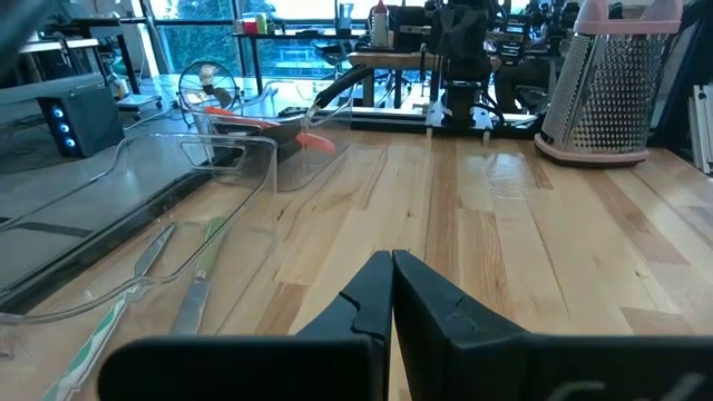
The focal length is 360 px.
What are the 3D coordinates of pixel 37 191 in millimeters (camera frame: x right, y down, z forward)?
(-2278, -94, 2528)

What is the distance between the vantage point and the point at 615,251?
37.0 centimetres

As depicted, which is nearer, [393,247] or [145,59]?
[393,247]

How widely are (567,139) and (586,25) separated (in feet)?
0.527

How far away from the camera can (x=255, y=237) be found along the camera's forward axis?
401 millimetres

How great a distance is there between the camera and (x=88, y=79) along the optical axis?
3.311m

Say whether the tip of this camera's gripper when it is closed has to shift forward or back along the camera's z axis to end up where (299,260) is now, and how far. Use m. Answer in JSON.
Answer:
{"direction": "forward", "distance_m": 0.254}

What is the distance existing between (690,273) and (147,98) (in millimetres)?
5074

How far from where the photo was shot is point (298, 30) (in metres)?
4.486

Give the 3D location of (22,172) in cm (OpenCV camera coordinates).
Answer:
(-266.7, -25.5, 283.4)

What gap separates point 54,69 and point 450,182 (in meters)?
4.233

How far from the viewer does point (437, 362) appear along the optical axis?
6.3 centimetres

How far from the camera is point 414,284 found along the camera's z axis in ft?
0.263

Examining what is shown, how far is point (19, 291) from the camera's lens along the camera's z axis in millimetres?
311

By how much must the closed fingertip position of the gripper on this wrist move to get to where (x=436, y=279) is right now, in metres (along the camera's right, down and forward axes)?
(0.008, -0.002, -0.027)

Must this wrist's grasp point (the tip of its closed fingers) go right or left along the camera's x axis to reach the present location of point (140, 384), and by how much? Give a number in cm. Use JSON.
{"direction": "left", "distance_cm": 3.2}

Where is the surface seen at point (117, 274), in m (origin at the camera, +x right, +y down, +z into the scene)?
(-0.233, 0.068, 0.345)

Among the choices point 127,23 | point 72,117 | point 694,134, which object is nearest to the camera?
point 694,134

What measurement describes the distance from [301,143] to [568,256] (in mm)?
408

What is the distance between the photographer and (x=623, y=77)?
0.510m

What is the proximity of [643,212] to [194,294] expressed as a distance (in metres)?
0.513

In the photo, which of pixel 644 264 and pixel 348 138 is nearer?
pixel 644 264

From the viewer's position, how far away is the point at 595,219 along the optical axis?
423 millimetres

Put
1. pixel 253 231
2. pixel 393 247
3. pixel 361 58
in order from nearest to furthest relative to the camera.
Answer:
1. pixel 393 247
2. pixel 253 231
3. pixel 361 58

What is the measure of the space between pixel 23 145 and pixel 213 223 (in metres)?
4.133

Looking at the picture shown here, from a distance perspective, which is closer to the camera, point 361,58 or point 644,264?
point 644,264

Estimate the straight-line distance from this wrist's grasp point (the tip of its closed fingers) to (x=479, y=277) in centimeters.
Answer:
25.5
